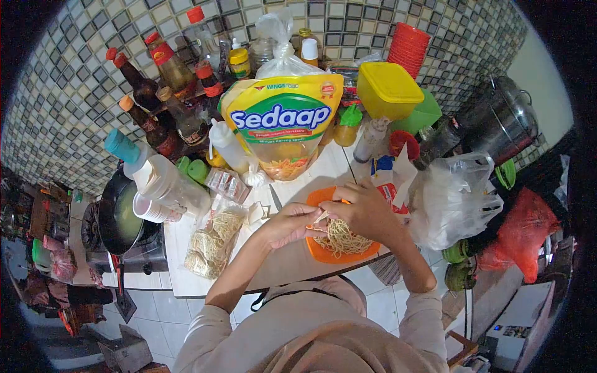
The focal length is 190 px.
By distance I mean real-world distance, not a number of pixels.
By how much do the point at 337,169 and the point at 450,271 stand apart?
5.118 ft

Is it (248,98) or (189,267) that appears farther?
(189,267)

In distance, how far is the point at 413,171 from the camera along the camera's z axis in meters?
0.352

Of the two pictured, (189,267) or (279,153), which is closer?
(189,267)

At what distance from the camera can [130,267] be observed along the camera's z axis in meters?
0.522

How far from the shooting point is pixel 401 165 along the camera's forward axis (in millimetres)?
386

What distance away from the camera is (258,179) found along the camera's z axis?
0.477 metres

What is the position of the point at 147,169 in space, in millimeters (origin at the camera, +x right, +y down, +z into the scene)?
(-269, -43, 283)

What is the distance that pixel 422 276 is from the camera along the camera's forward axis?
0.262 metres

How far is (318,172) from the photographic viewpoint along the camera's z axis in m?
0.507

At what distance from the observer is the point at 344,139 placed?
0.507m

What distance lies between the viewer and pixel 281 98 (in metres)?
0.278

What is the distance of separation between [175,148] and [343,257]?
0.493 meters

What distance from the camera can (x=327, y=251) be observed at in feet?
1.332

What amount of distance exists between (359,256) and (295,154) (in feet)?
0.998

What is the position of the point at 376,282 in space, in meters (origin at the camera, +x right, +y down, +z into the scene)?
(0.612, 0.647, 1.162)

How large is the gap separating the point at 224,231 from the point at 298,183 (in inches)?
8.78

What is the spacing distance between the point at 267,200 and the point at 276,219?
18.5 cm

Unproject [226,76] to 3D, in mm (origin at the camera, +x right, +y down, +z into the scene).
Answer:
(-142, -254, 346)

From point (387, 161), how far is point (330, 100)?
24.9 centimetres

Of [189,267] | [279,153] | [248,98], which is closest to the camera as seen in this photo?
[248,98]

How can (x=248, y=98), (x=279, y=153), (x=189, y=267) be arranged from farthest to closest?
(x=279, y=153), (x=189, y=267), (x=248, y=98)
